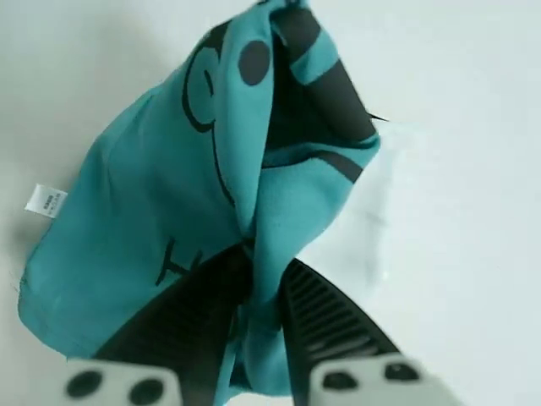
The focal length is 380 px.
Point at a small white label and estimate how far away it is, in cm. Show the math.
Position in the image: (46, 201)
Endpoints: (41, 214), (50, 187)
Size in pixels = √((50 - 41)² + (214 - 187)²) = 28 px
Actual size ≈ 1.7 cm
Distance from the camera = focal length × actual size / size in pixels = 380 × 1.7 / 28 = 23.1 cm
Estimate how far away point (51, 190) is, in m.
0.226
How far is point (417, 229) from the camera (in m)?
0.284
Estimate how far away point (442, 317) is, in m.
0.290
